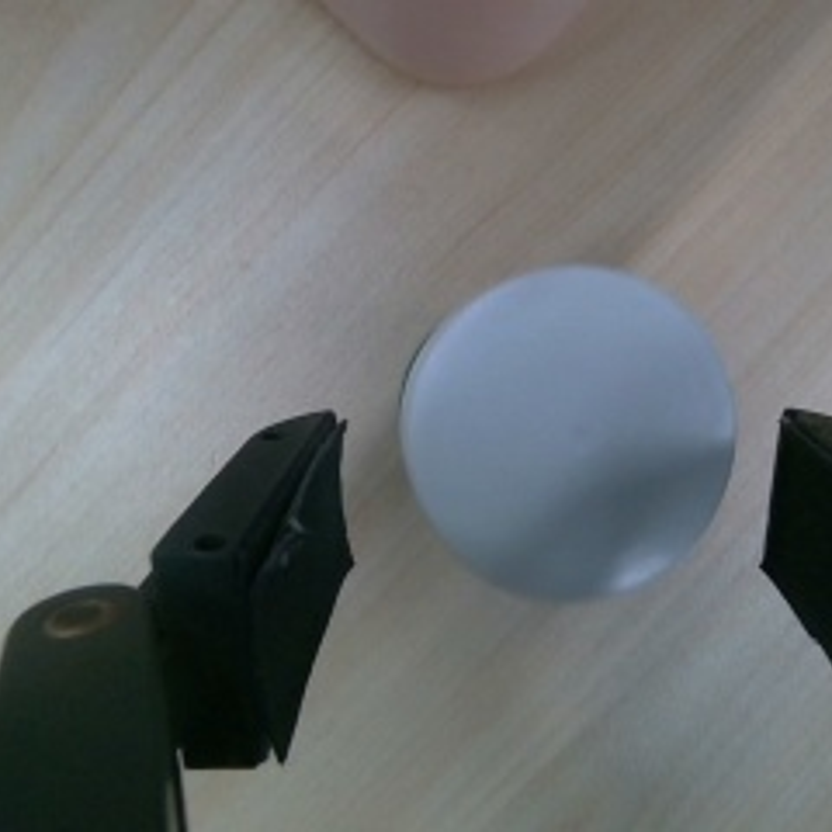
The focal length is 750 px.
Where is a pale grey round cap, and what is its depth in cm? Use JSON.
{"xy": [570, 400], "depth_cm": 10.8}
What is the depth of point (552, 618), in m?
0.147
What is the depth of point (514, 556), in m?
0.109
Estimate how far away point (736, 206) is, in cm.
14.6
